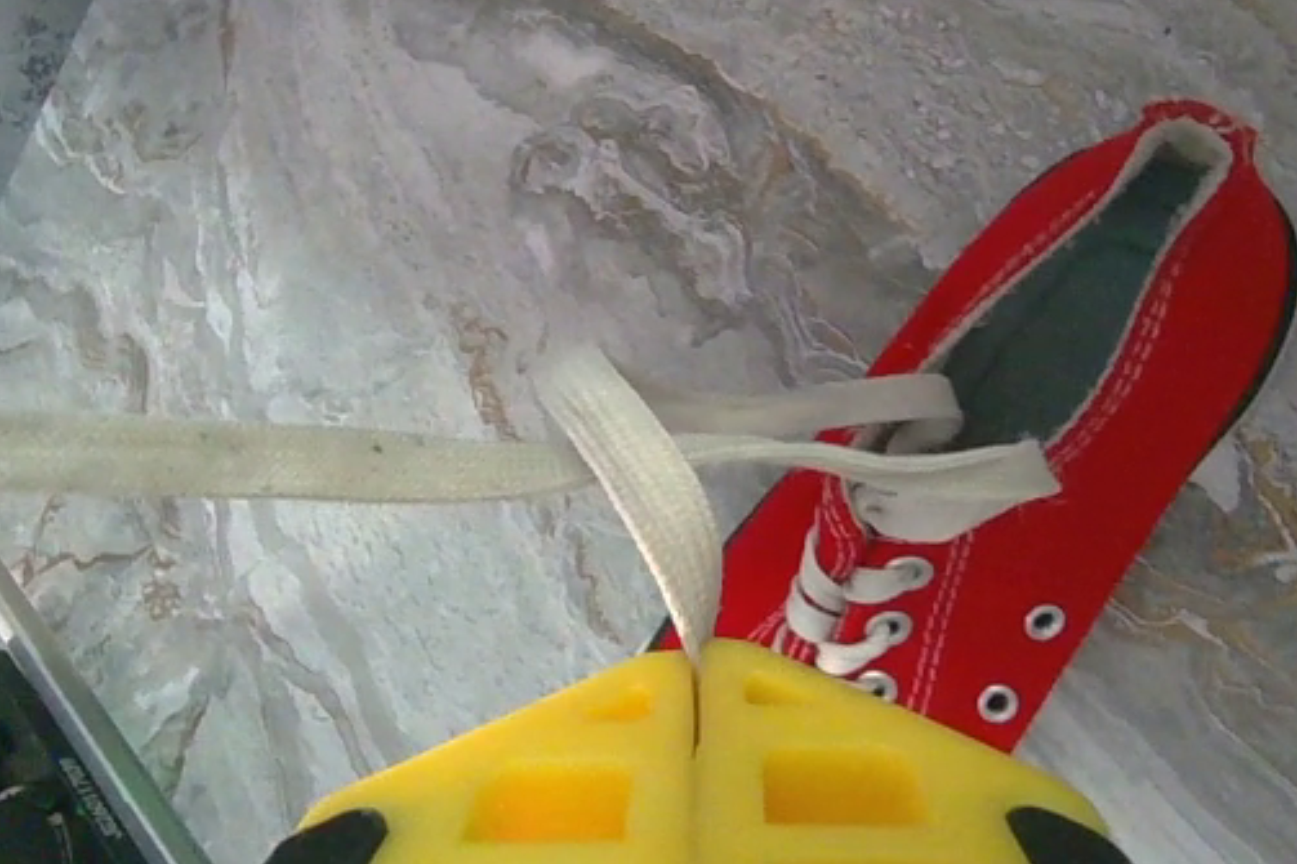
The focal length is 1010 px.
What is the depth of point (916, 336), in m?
0.216
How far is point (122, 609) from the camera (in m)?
0.405
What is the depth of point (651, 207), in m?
0.312
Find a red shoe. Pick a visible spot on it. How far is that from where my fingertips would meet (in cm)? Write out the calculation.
Where the fingertips would meet: pixel (695, 699), depth ≈ 9.3 cm
Red shoe: pixel (1107, 323), depth ≈ 18.7 cm
Ahead = object depth − fingertip depth = 18.7 − 9.3 = 9.4 cm
Right of the fingertips ≈ 7.8 cm
Down from the fingertips ≈ -3.4 cm
Total distance = √(ahead² + right² + down²) = √(9.4² + 7.8² + (-3.4)²) = 12.7 cm
